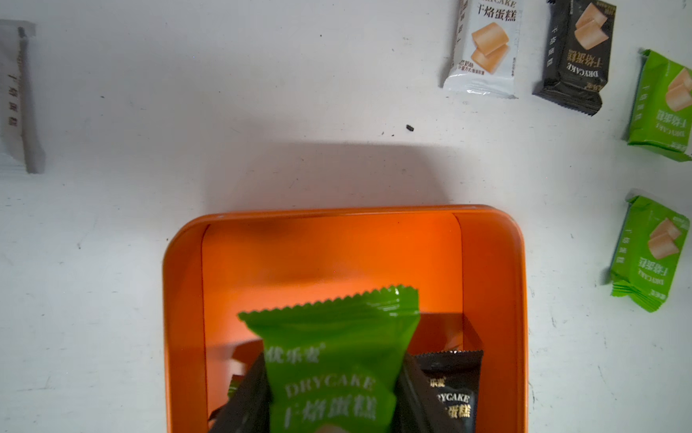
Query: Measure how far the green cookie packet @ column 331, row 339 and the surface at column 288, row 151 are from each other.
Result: around 13.3 centimeters
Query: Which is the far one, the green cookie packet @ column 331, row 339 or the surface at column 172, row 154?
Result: the surface at column 172, row 154
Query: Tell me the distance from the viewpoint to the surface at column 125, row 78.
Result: around 15.9 centimeters
